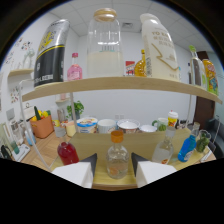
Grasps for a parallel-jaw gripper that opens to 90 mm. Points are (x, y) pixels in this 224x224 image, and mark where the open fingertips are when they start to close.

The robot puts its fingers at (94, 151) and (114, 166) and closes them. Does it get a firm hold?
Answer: No

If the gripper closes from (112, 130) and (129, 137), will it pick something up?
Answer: No

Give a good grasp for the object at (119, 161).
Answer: [[101, 151], [131, 151]]

